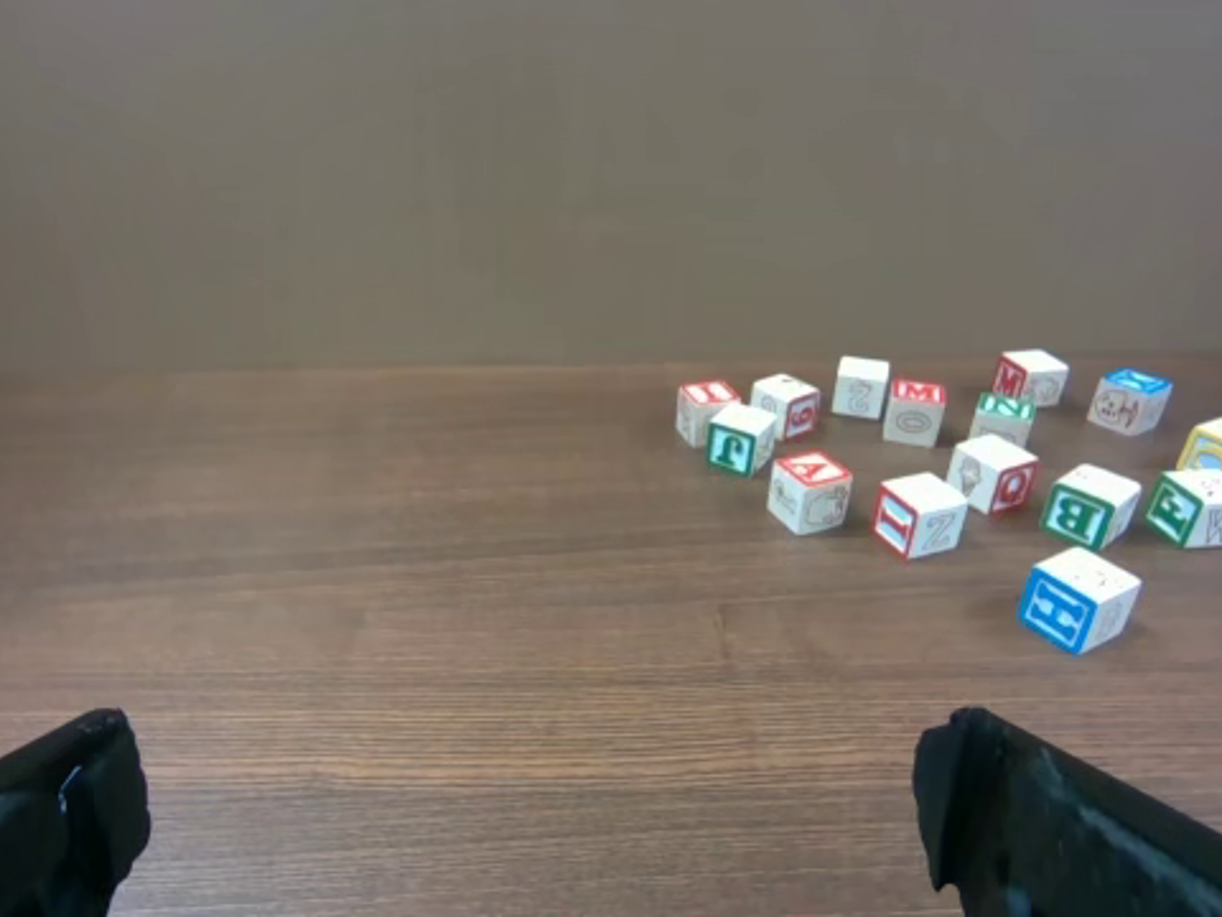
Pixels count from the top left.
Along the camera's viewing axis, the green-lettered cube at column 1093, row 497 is 40.1 centimetres out.
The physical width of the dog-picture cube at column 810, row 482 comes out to 3.9 centimetres.
